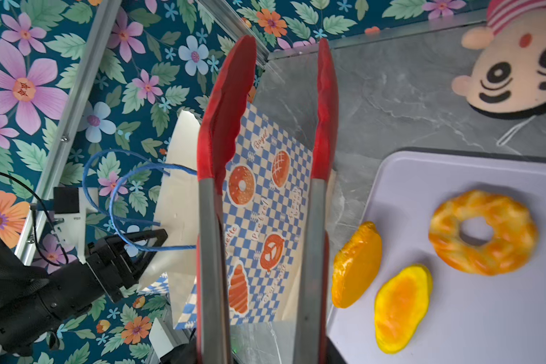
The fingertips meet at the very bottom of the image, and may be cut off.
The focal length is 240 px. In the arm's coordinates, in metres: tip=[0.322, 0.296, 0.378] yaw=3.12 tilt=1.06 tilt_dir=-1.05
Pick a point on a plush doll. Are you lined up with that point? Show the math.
Plush doll: pixel (530, 73)
Spot straight below the gripper: (428, 321)
Error right in the picture ≈ 0.166 m
Error up in the picture ≈ 0.243 m
Picture right, in the arm's axes = (cos(yaw), sin(yaw)) = (cos(3.12), sin(3.12)) = (-1.000, 0.022)
Picture up, in the arm's axes = (-sin(yaw), cos(yaw)) = (-0.022, -1.000)
Move = error right × picture right + error up × picture up = 0.166 × (-1.000, 0.022) + 0.243 × (-0.022, -1.000) = (-0.171, -0.239) m
Goal = tip + move = (0.322, 0.296) + (-0.171, -0.239) = (0.151, 0.057) m
Length of the move = √((-0.171)² + (-0.239)²) = 0.294 m
Lined up (within 0.02 m)? 0.294 ≥ 0.02, so no
